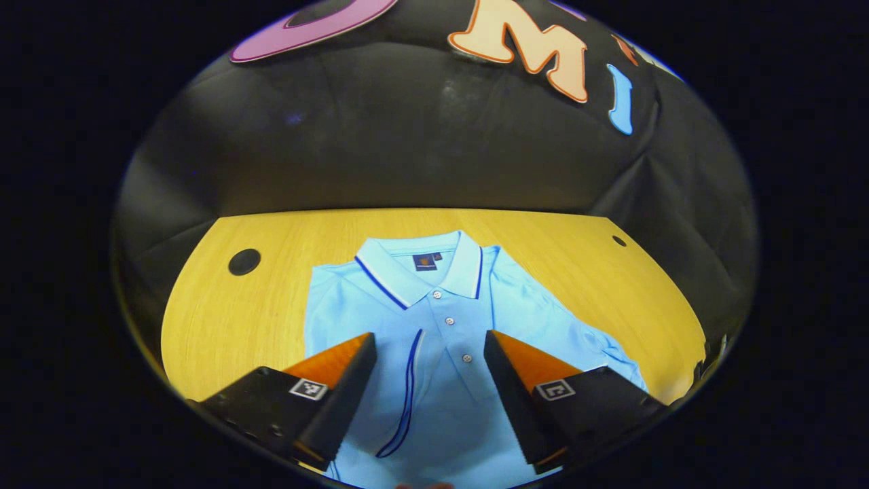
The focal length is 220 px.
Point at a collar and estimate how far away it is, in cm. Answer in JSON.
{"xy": [405, 287], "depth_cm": 20.4}
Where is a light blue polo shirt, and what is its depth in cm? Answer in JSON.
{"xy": [432, 289], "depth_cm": 20.9}
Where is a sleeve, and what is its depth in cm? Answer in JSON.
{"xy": [532, 318], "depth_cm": 19.9}
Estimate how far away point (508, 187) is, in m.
0.36
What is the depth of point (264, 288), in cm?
17.1
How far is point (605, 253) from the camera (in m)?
0.35
